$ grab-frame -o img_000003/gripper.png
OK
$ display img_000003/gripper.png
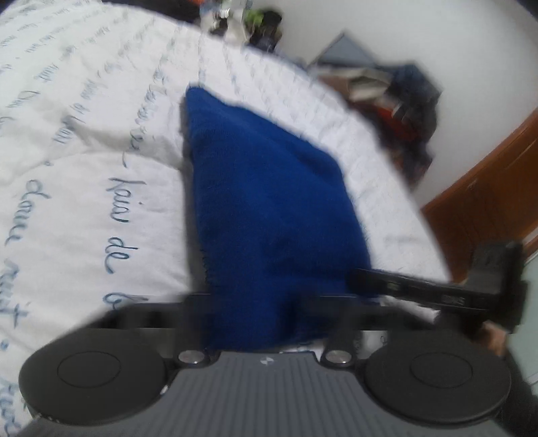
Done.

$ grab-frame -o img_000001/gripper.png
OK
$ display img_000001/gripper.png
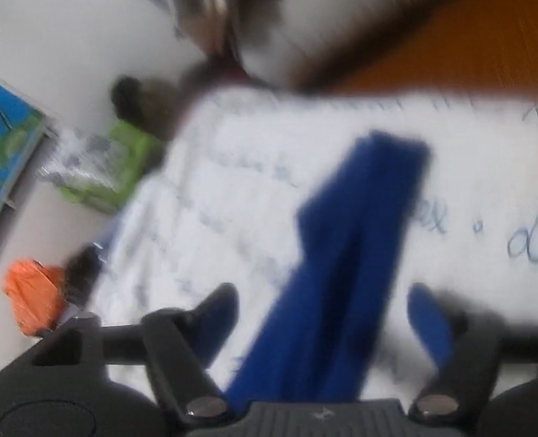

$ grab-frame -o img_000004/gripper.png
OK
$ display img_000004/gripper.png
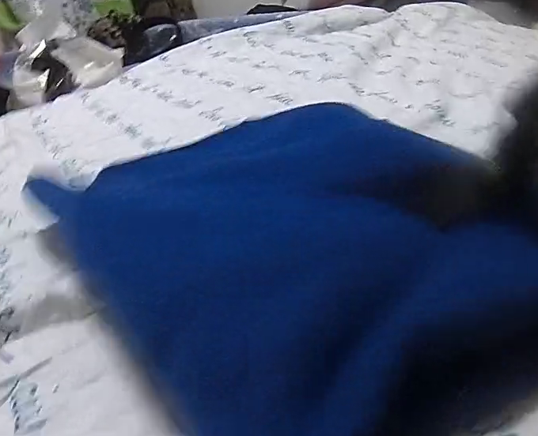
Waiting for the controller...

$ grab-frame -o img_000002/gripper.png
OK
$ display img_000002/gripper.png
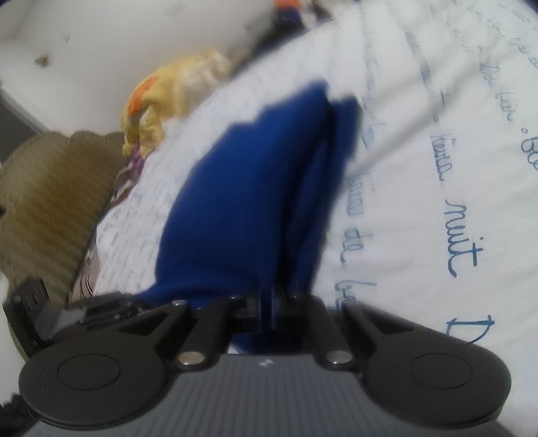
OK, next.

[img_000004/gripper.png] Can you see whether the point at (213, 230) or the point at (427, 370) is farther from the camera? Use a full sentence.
Measured from the camera, the farther of the point at (213, 230) and the point at (427, 370) is the point at (213, 230).
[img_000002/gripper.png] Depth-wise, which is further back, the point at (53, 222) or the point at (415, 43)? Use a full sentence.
Of the point at (53, 222) and the point at (415, 43), the one with the larger depth is the point at (53, 222).
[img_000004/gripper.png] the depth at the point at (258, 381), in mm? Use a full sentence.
The point at (258, 381) is at a depth of 161 millimeters.
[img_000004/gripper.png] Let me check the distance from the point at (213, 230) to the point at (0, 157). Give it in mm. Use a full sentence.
The point at (213, 230) and the point at (0, 157) are 408 millimeters apart.
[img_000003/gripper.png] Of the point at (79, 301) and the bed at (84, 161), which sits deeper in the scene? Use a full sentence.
Given the point at (79, 301) and the bed at (84, 161), the farther one from the lens is the bed at (84, 161).
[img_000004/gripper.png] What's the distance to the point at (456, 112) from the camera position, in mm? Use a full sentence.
From the lens, the point at (456, 112) is about 468 millimeters away.
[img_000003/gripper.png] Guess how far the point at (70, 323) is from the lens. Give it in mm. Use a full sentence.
The point at (70, 323) lies at roughly 90 millimeters from the camera.
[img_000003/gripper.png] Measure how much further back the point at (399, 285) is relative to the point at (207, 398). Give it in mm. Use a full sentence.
The point at (399, 285) sits deeper in the scene than the point at (207, 398), by 138 millimeters.
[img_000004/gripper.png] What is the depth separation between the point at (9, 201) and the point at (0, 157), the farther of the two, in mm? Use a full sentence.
The extra depth of the point at (0, 157) over the point at (9, 201) is 126 millimeters.
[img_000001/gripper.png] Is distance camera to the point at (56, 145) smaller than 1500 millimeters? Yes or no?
No
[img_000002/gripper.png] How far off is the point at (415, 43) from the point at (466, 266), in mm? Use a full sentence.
The point at (415, 43) lies at a distance from the point at (466, 266) of about 284 millimeters.
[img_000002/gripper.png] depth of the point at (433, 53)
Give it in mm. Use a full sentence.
Relative to the camera, the point at (433, 53) sits at a depth of 181 millimeters.
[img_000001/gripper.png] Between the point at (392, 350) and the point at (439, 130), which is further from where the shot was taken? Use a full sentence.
Given the point at (439, 130) and the point at (392, 350), the farther one from the lens is the point at (439, 130).
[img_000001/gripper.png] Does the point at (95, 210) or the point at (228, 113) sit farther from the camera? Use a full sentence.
Of the point at (95, 210) and the point at (228, 113), the one farther from the camera is the point at (95, 210).
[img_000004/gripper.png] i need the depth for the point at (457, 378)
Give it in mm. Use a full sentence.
The depth of the point at (457, 378) is 175 millimeters.
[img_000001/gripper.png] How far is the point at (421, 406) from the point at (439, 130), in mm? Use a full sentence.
Going straight from the point at (421, 406) to the point at (439, 130) covers 165 millimeters.
